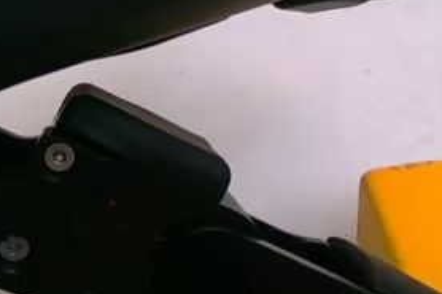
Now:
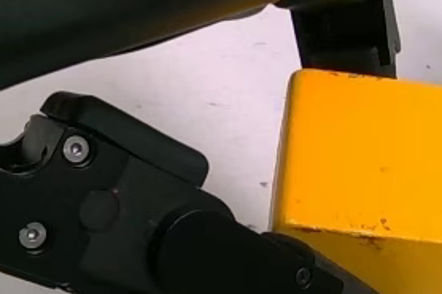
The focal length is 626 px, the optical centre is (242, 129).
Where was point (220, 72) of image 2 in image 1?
out of view
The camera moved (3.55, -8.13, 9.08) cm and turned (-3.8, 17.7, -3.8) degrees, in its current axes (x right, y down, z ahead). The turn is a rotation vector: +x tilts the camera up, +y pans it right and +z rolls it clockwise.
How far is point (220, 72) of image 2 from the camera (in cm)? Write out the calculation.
Same point in image 1: out of view, so can't triangulate
Depth by eye ≈ 31.1 cm
